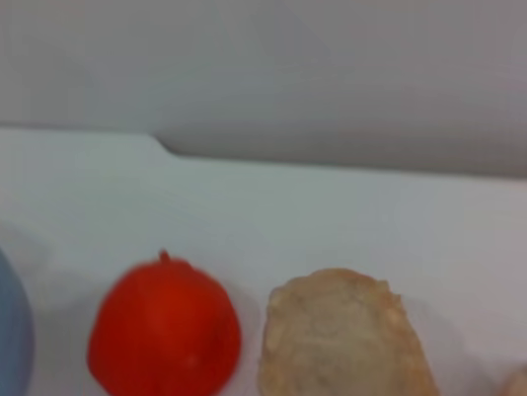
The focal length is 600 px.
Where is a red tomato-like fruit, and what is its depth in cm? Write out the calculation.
Position in the image: (166, 339)
Endpoints: (104, 301), (228, 378)
Size in pixels = √((228 - 104)² + (378 - 301)²) = 146 px
Actual size ≈ 8.3 cm
Distance = focal length × actual size / size in pixels = 600 × 8.3 / 146 = 34.1 cm
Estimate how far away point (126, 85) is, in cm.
49.8
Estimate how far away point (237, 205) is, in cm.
43.1
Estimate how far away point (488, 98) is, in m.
0.352
